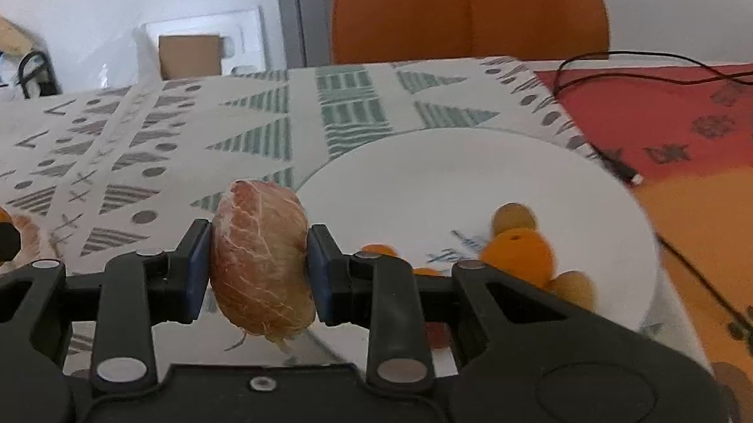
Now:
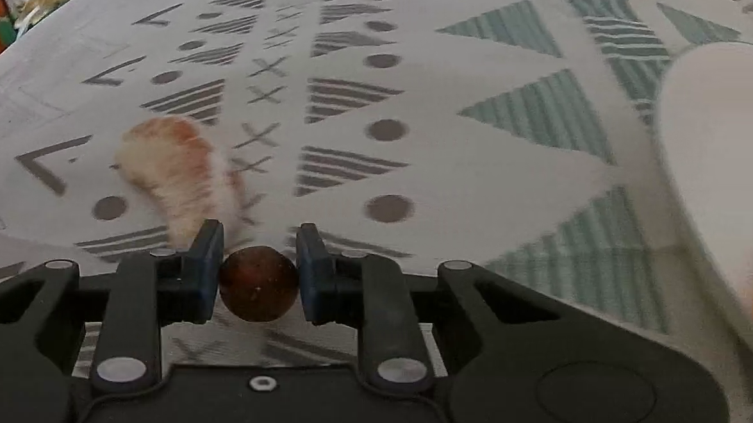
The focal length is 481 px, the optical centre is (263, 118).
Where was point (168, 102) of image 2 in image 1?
[23, 201]
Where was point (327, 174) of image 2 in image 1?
[102, 244]
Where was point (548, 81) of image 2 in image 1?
[270, 178]
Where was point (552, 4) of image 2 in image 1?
[309, 118]
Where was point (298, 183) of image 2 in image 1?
[84, 249]
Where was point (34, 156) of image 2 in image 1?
out of view
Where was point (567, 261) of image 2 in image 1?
hidden
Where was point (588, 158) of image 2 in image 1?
hidden
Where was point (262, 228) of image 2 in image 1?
hidden
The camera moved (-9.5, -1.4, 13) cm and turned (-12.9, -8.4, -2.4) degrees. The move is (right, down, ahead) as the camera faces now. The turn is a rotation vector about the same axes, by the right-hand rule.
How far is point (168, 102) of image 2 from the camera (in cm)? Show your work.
Same point in image 1: (23, 201)
Lens distortion: too large to triangulate
Estimated depth ≈ 26.7 cm
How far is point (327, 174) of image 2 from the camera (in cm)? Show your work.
Same point in image 1: (102, 244)
Lens distortion: too large to triangulate
Estimated depth ≈ 20.9 cm
